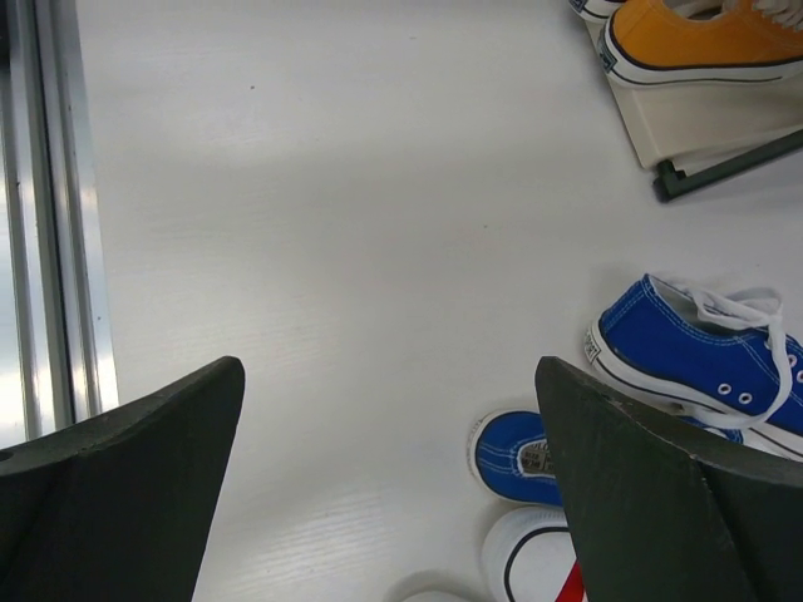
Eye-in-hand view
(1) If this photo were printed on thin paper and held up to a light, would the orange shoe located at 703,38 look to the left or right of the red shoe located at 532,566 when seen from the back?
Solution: left
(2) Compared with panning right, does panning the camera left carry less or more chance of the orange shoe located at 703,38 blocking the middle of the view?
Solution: less
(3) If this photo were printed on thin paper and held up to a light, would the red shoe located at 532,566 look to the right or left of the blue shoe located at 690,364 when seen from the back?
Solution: right
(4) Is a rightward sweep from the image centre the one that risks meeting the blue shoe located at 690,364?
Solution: yes
